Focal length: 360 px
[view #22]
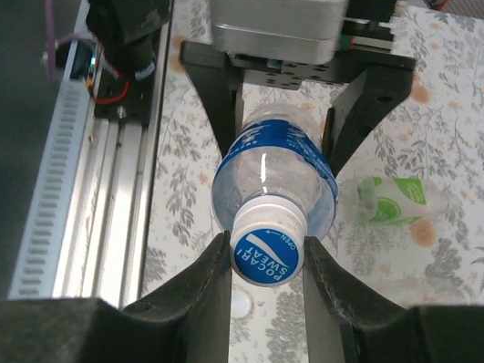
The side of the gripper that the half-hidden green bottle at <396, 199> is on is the right.
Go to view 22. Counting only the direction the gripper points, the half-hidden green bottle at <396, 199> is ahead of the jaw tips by 216 millimeters.
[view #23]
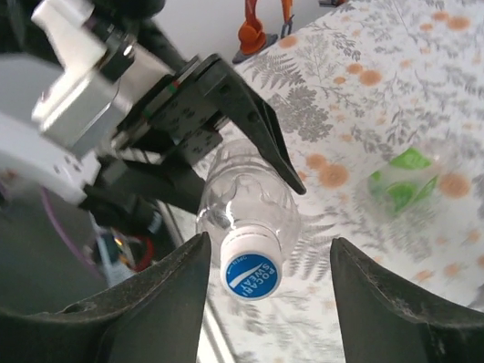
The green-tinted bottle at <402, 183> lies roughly 359 millimeters from the fingertips.
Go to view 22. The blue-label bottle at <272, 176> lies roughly 30 millimeters from the fingertips.
